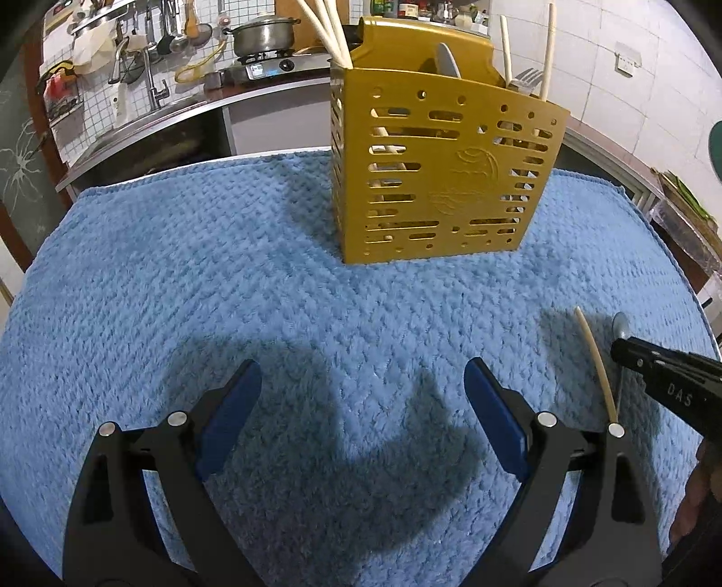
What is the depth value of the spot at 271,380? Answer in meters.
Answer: approx. 0.139 meters
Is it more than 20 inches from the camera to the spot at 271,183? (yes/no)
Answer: no
